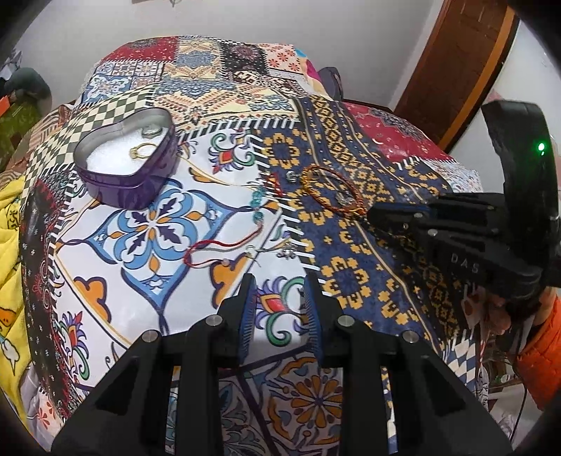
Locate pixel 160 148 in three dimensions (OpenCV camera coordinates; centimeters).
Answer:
(-9.0, -5.8, 13.5)

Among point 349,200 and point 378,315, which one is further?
point 349,200

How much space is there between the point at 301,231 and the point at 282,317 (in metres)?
0.07

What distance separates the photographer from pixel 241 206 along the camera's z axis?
15.9cm

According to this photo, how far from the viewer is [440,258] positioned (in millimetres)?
97

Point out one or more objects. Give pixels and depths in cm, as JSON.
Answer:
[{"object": "cloth", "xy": [147, 225], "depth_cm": 13.0}, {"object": "tin", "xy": [126, 165], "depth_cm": 12.7}]

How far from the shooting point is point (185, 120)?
192 millimetres

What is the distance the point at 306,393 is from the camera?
91 millimetres

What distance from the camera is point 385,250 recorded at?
6.59 inches

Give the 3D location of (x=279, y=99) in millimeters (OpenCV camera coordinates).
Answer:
(-2, -153, 229)

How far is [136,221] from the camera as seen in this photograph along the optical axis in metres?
0.13

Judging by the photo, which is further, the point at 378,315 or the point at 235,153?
the point at 235,153

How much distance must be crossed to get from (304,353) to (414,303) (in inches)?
3.51

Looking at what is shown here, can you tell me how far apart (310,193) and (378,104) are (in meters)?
2.20

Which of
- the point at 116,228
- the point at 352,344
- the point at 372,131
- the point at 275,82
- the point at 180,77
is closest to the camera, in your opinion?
the point at 352,344

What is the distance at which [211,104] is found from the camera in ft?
0.66

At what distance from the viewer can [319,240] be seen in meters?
0.16

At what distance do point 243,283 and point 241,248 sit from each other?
4.1 centimetres
